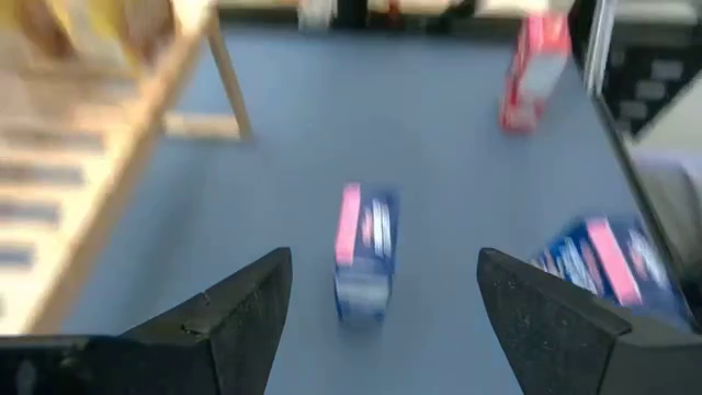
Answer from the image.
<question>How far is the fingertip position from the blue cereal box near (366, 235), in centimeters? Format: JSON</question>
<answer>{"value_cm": 13.3}</answer>
